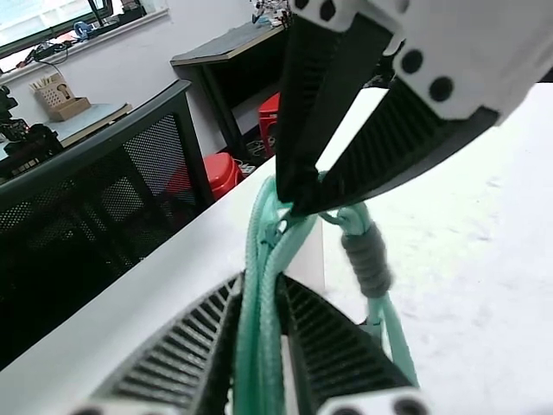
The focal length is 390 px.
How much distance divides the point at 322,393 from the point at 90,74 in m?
2.581

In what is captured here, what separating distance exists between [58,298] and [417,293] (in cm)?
54.0

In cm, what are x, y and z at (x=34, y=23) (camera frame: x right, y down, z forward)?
(-137.7, -106.0, 220.1)

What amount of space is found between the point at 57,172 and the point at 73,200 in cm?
5.7

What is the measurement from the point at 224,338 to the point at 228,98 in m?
2.612

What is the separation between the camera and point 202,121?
271.6cm

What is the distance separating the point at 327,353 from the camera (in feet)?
0.304

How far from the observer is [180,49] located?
256.4 cm

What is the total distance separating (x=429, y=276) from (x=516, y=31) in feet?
1.179

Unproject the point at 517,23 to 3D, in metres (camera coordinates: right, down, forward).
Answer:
(0.049, -0.038, 0.080)

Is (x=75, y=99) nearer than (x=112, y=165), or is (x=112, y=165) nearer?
(x=112, y=165)

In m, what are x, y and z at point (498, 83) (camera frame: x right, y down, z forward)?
(0.048, -0.028, 0.085)

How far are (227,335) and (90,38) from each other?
8.587ft

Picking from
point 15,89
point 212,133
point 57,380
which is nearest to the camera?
point 57,380

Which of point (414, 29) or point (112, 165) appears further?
point (112, 165)

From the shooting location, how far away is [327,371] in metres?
0.087

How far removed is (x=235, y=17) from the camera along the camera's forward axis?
9.049 feet

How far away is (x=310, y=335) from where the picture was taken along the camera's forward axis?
0.100 meters

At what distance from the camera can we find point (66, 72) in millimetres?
2193

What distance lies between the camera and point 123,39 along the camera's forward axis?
2.351 metres

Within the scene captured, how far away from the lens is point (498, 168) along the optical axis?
488mm

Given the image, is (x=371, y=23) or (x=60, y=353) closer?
(x=371, y=23)

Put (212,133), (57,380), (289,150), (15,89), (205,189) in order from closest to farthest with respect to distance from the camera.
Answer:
(289,150) → (57,380) → (205,189) → (15,89) → (212,133)
